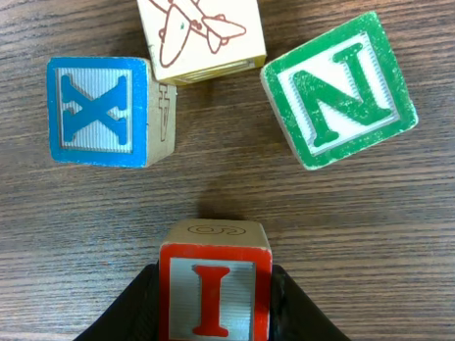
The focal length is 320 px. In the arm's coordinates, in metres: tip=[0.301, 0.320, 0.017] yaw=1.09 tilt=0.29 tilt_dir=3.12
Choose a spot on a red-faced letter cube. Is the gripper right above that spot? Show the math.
Red-faced letter cube: pixel (214, 297)
Spot straight below the gripper: (213, 280)
Gap right in the image ~ 0.001 m
Gap up in the image ~ 0.002 m
Image right, in the arm's axes = (cos(yaw), sin(yaw)) = (cos(1.09), sin(1.09)) = (0.462, 0.887)
Image up, in the arm's axes = (-sin(yaw), cos(yaw)) = (-0.887, 0.462)
Move = gap right * image right + gap up * image up = 0.001 * (0.462, 0.887) + 0.002 * (-0.887, 0.462) = (-0.001, 0.002) m
Goal = tip + move = (0.301, 0.320) + (-0.001, 0.002) = (0.300, 0.322) m
Distance to move = sqrt((-0.001)**2 + 0.002**2) = 0.002 m
Lined up (within 0.02 m)? 0.002 < 0.02, so yes
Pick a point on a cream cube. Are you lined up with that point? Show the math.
Cream cube: pixel (197, 33)
Spot straight below the gripper: (213, 280)
Gap right in the image ~ -0.004 m
Gap up in the image ~ 0.069 m
Image right, in the arm's axes = (cos(yaw), sin(yaw)) = (cos(1.09), sin(1.09)) = (0.462, 0.887)
Image up, in the arm's axes = (-sin(yaw), cos(yaw)) = (-0.887, 0.462)
Move = gap right * image right + gap up * image up = -0.004 * (0.462, 0.887) + 0.069 * (-0.887, 0.462) = (-0.063, 0.028) m
Goal = tip + move = (0.301, 0.320) + (-0.063, 0.028) = (0.238, 0.348) m
Distance to move = sqrt((-0.063)**2 + 0.028**2) = 0.069 m
Lined up (within 0.02 m)? 0.069 >= 0.02, so no
